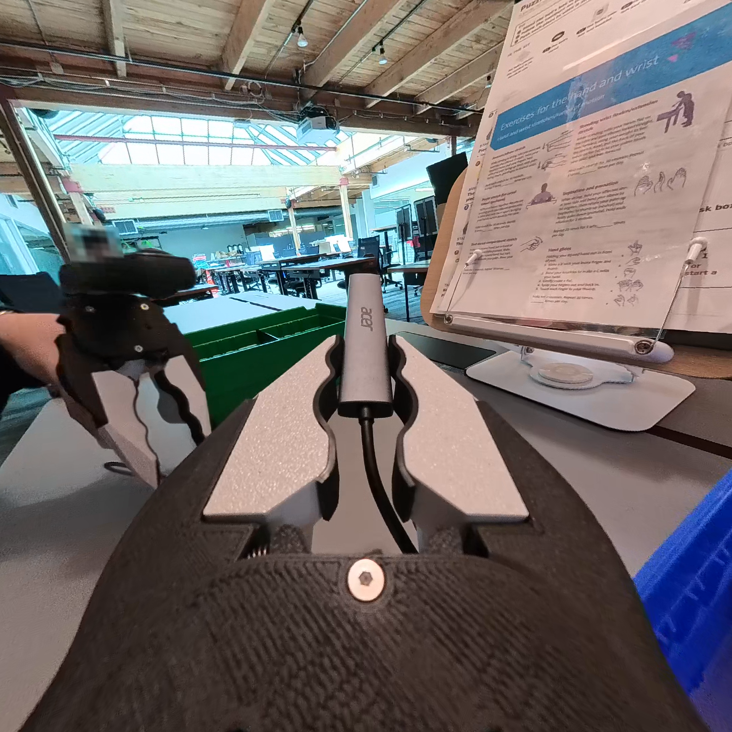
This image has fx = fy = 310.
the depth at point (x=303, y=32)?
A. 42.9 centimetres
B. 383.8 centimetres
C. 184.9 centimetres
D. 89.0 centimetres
B
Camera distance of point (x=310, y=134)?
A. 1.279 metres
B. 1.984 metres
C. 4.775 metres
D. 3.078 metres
C
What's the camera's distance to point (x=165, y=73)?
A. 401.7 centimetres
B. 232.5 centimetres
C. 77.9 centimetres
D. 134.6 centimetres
A
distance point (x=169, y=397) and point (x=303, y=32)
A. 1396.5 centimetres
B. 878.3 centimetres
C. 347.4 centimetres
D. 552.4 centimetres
D
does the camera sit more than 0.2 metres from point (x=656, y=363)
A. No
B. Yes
B
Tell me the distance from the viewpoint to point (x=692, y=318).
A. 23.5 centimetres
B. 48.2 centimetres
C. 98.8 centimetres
A
